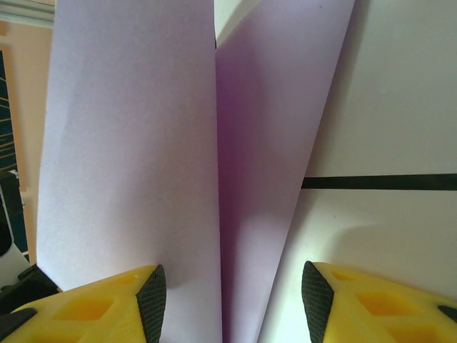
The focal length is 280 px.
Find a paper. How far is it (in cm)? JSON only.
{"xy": [129, 175], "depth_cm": 9.3}
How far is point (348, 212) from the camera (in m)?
0.088
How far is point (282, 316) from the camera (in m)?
0.118
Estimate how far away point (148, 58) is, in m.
0.087
